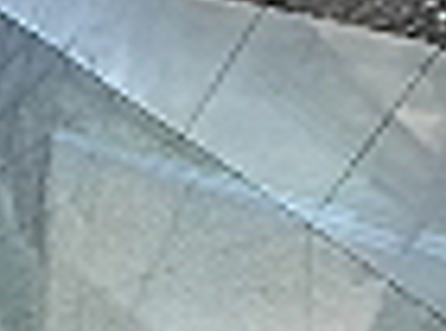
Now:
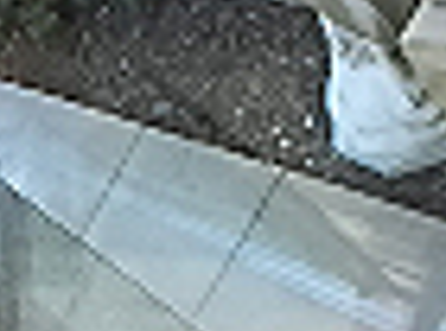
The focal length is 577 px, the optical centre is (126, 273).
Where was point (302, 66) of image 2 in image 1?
out of view
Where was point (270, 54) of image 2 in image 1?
out of view
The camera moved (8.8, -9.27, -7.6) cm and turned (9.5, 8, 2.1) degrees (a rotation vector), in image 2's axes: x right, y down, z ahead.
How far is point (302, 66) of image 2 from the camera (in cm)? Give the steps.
Match in image 1: out of view, so can't triangulate
Estimated depth ≈ 159.8 cm
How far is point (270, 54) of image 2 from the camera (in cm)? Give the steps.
Match in image 1: out of view, so can't triangulate
Estimated depth ≈ 169.8 cm
